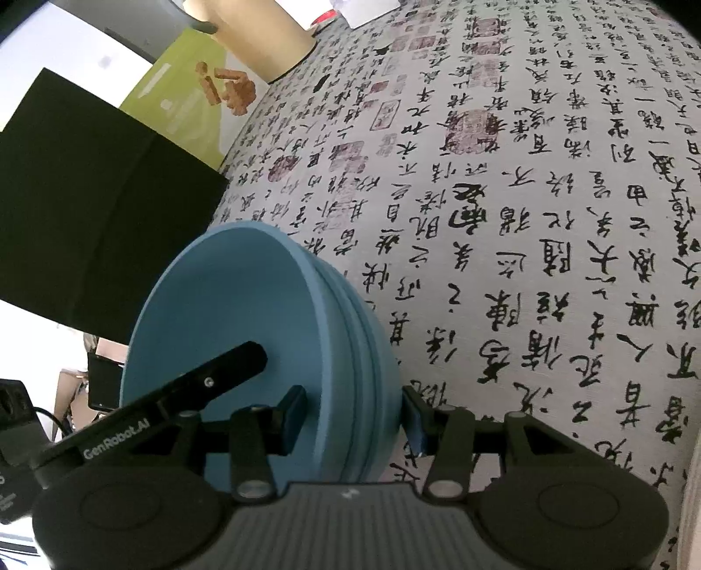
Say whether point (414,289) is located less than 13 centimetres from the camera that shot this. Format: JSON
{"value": false}

